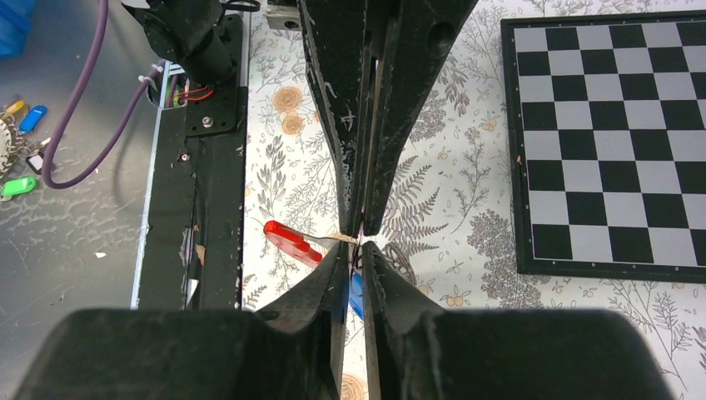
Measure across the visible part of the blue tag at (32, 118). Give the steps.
Real span: about 4.9 cm
Edges: (21, 134), (42, 105)
Span in the image = sqrt((42 - 21)^2 + (134 - 105)^2) = 36 px
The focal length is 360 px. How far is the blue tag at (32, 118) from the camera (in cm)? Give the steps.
Distance = focal length * real span / span in the image = 360 * 4.9 / 36 = 49.0 cm
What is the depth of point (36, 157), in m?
0.494
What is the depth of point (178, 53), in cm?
40.9
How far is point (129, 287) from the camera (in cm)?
41.4
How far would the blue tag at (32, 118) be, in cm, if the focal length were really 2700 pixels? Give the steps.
Distance = focal length * real span / span in the image = 2700 * 4.9 / 36 = 367.5 cm
